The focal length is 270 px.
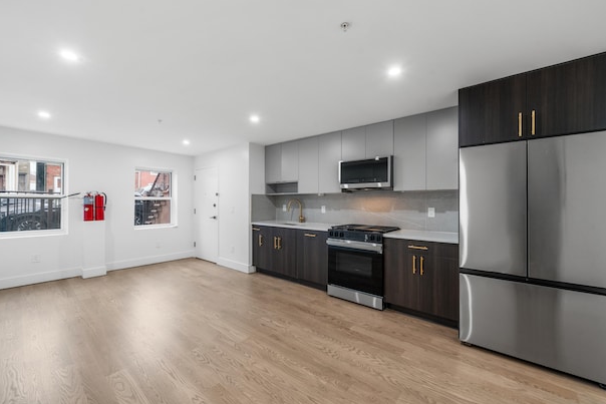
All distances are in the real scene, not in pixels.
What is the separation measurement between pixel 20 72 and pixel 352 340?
3894 mm

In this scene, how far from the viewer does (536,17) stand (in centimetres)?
167

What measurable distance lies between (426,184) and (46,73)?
4.06m

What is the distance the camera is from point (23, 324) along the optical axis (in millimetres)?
2852

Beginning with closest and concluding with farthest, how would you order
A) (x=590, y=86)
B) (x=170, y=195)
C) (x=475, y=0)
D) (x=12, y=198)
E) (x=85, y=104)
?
(x=475, y=0) → (x=590, y=86) → (x=85, y=104) → (x=12, y=198) → (x=170, y=195)

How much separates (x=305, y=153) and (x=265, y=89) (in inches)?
76.5

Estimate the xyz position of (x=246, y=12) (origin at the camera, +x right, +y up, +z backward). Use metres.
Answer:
(-0.35, 1.15, -1.63)

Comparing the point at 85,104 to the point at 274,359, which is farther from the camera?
the point at 85,104

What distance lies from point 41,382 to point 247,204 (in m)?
3.41

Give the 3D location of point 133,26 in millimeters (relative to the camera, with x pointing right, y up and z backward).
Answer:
(-1102, 1144, -1732)

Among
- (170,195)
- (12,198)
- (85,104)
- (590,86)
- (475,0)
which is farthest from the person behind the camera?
(170,195)

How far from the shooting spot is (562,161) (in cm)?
214

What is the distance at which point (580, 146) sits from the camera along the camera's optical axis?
2.09 metres

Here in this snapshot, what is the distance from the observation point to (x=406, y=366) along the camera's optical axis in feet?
7.24

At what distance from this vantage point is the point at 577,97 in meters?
2.11

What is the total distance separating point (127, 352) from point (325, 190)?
3152mm

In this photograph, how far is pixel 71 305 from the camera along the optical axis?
338 cm

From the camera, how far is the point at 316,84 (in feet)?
8.58

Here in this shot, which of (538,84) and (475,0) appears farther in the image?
(538,84)

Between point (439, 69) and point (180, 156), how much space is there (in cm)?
552

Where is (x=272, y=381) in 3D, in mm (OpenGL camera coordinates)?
(-231, -1359, -1998)

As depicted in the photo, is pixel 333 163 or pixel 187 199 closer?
pixel 333 163

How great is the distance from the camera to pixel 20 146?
4.15 m
